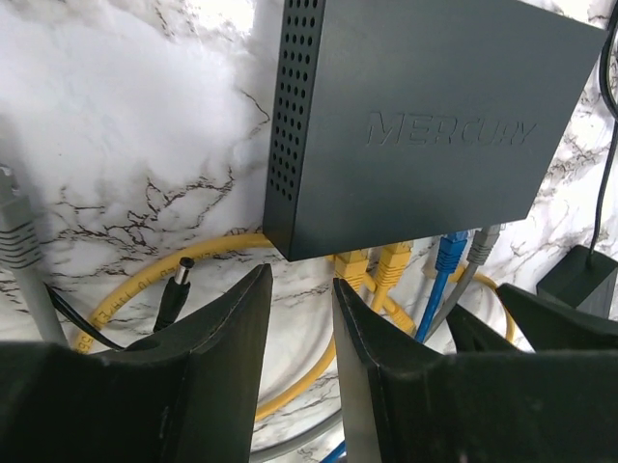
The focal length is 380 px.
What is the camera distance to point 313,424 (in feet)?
0.850

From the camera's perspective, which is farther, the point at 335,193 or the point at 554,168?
the point at 554,168

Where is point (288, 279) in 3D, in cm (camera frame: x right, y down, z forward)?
(-1.1, 2.1, 18.1)

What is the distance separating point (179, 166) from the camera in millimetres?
129

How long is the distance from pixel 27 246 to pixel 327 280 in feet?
0.417

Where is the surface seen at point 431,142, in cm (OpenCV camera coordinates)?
(4.6, -3.6, 14.5)

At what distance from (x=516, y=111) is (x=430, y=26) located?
2.60 inches

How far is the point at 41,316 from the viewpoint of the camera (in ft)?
0.416

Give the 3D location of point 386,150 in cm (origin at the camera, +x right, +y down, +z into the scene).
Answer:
(2.7, -3.1, 13.7)

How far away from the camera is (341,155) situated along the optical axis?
0.128 metres

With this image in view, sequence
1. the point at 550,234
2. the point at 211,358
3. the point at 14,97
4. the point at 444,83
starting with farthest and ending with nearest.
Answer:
the point at 550,234 > the point at 444,83 > the point at 14,97 > the point at 211,358

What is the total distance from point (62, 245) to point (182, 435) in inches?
3.62

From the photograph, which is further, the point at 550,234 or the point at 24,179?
the point at 550,234

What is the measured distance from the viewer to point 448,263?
8.46 inches

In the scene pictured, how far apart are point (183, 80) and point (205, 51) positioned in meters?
0.011

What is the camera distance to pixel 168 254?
0.469 ft

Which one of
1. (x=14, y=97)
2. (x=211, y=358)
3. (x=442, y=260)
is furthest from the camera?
(x=442, y=260)

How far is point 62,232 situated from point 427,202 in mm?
137

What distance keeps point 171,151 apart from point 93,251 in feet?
0.142

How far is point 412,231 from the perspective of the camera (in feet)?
0.550

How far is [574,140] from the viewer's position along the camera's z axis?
0.256 metres

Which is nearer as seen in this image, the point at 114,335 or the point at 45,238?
the point at 45,238

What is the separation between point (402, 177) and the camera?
14.7cm
